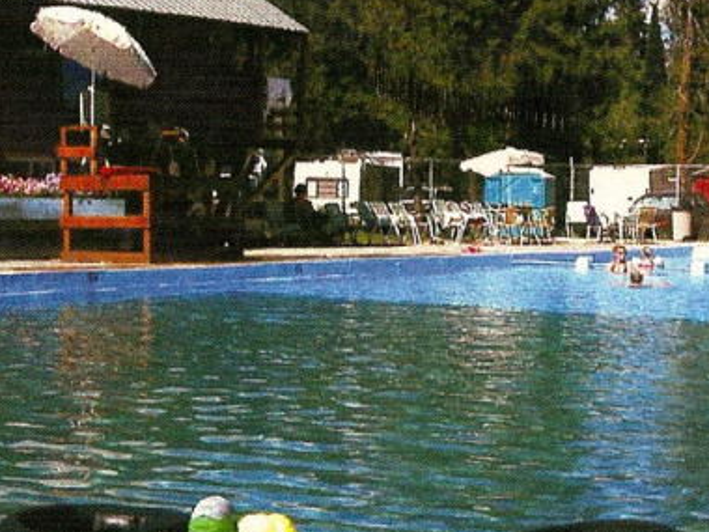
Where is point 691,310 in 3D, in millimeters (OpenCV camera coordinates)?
(4121, 547, 17285)

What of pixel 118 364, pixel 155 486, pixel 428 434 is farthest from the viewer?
pixel 118 364

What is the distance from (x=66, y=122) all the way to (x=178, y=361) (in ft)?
51.1

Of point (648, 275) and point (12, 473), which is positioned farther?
point (648, 275)

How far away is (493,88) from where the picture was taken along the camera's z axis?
47.5 metres

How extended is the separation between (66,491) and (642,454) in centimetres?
297

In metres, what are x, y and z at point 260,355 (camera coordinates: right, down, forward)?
(-0.79, 0.76, 12.06)

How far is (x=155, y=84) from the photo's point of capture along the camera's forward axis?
28.4 meters

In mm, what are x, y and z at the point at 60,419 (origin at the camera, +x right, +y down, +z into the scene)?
(-1730, 903, 8479)

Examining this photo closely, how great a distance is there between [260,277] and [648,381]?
37.4 ft

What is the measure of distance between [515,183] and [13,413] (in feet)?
108

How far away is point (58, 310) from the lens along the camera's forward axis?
53.2 feet

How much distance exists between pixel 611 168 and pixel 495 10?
8.33 m

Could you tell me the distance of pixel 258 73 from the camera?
30498 millimetres

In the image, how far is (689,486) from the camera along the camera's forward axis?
6.59 meters

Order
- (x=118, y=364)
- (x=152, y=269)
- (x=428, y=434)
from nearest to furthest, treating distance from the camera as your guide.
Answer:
(x=428, y=434), (x=118, y=364), (x=152, y=269)

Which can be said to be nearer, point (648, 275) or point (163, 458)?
point (163, 458)

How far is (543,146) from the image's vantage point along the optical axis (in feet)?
164

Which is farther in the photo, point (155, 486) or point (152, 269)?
point (152, 269)

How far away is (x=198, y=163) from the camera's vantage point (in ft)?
95.6

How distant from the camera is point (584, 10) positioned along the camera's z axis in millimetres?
47353

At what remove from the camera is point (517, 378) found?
34.8 feet

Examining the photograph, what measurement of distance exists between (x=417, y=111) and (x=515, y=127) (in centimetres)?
353
